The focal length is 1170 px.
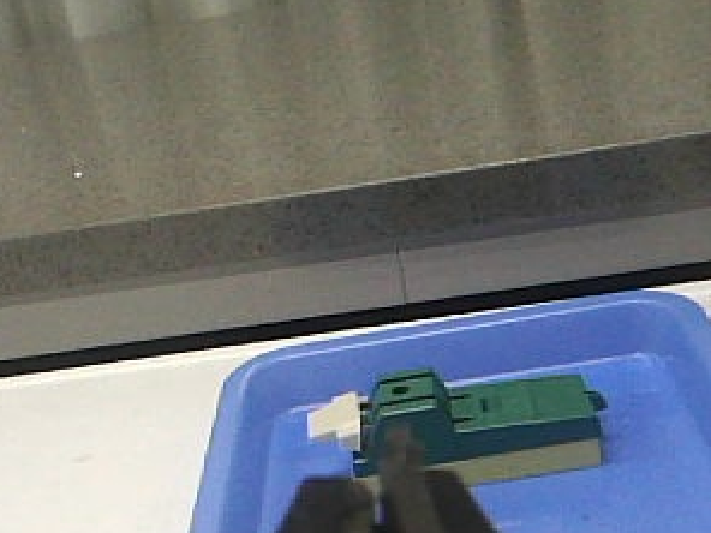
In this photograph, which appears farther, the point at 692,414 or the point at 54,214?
the point at 54,214

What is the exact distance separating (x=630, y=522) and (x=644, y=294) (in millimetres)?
169

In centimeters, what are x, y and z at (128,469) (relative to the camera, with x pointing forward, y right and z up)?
(63.8, -12.3, -11.0)

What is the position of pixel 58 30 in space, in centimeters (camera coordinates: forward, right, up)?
(130.0, -32.4, 25.9)

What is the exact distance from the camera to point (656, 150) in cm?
67.8

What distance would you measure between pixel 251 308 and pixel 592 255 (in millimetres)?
216

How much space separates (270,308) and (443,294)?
0.362 ft

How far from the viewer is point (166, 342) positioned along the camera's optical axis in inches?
30.02

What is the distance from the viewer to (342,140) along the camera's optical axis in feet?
2.581

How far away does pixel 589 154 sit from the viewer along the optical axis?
0.682m

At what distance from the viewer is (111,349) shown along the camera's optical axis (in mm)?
770

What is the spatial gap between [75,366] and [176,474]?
0.573 feet

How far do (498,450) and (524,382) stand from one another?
0.042 m

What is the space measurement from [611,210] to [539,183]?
0.047 m

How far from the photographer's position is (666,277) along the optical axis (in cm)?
72.2

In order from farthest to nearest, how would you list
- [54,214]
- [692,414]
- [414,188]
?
[54,214], [414,188], [692,414]

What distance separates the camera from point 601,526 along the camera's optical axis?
0.513m

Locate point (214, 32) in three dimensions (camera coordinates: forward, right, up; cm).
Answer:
(119.3, -14.2, 23.6)

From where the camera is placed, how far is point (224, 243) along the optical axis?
0.724 metres

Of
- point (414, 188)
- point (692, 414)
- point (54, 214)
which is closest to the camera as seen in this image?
point (692, 414)

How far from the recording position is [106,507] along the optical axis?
1.994ft

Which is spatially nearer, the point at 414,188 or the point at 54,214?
the point at 414,188
